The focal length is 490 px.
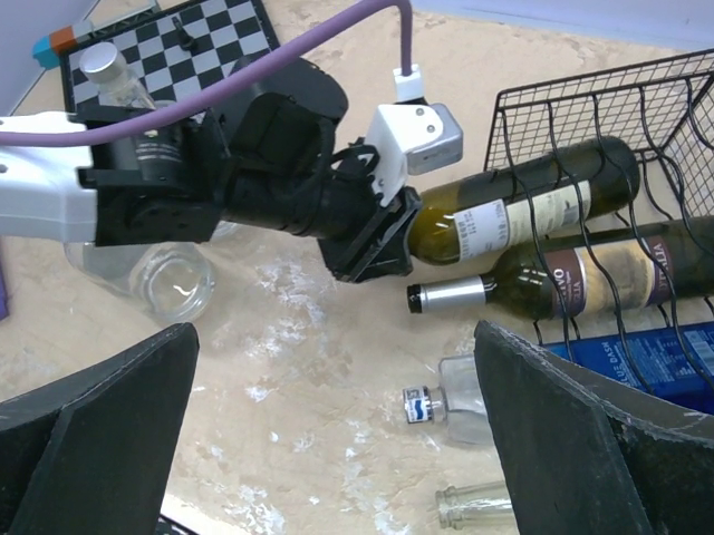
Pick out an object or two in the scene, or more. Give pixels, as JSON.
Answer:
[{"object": "black wire rack", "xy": [708, 117]}, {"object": "dark green glass wine bottle", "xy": [524, 208]}]

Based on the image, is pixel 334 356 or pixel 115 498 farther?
pixel 334 356

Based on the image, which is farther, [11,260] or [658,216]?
[11,260]

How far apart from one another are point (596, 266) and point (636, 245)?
0.133 feet

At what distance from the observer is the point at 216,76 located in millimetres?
655

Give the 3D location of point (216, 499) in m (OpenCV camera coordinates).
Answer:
(-0.135, 0.224, 0.455)

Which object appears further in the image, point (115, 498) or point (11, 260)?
point (11, 260)

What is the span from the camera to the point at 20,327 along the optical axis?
55.9 centimetres

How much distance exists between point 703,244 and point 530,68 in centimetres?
31.5

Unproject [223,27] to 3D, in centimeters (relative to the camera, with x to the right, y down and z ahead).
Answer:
(-19.4, -34.8, 69.4)

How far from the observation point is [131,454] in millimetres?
110

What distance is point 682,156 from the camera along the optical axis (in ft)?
1.778

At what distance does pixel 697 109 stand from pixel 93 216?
63.5cm

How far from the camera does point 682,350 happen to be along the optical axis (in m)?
0.388

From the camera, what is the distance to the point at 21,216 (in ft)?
0.838

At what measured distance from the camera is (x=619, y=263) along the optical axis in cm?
41.6

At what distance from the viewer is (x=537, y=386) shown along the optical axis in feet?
0.323

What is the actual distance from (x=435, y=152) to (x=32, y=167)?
241 millimetres
